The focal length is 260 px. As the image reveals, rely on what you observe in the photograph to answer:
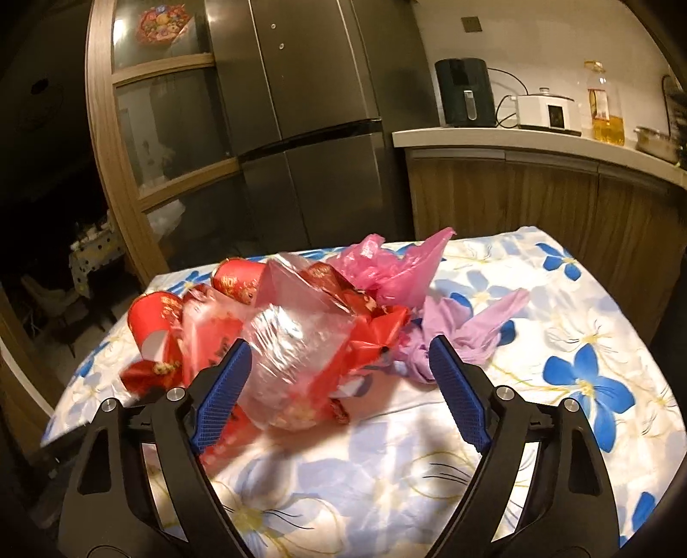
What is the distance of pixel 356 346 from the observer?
13.1 centimetres

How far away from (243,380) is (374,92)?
2.590 feet

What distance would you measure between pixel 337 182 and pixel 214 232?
2.335ft

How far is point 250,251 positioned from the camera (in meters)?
1.34

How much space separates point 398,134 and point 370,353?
0.76 m

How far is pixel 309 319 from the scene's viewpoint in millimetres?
134

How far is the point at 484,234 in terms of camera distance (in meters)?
0.72

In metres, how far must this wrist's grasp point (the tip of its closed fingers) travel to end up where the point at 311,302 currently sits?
0.03

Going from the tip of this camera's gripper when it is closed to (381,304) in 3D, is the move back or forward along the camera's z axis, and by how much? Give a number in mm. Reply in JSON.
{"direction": "forward", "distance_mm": 58}

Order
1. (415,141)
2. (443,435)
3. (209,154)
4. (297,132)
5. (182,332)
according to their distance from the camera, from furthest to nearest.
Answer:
(209,154) > (297,132) > (415,141) > (182,332) > (443,435)

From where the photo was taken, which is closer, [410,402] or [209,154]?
[410,402]

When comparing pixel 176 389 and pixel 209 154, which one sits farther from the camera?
pixel 209 154

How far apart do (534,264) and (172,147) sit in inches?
51.63

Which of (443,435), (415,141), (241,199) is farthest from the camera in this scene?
(241,199)

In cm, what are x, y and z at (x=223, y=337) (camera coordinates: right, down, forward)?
(-7.4, 4.1, 15.0)

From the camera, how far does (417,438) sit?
13.1cm

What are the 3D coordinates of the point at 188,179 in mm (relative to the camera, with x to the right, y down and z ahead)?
(-657, -409, 947)

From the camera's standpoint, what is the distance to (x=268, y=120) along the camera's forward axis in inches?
32.47

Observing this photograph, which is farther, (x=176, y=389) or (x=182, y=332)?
(x=182, y=332)

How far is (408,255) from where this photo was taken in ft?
0.64

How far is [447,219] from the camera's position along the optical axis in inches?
30.78

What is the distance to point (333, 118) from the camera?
0.68 m

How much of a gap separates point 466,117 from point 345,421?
1.03m

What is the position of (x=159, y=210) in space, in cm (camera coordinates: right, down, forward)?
(-77.0, -26.5, 89.6)

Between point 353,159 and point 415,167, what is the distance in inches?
7.92

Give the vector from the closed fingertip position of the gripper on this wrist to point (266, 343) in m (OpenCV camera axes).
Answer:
(-0.039, 0.000, 0.000)

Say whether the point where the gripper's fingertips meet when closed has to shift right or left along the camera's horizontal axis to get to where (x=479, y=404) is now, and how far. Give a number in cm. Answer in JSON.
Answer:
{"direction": "right", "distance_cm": 4.2}
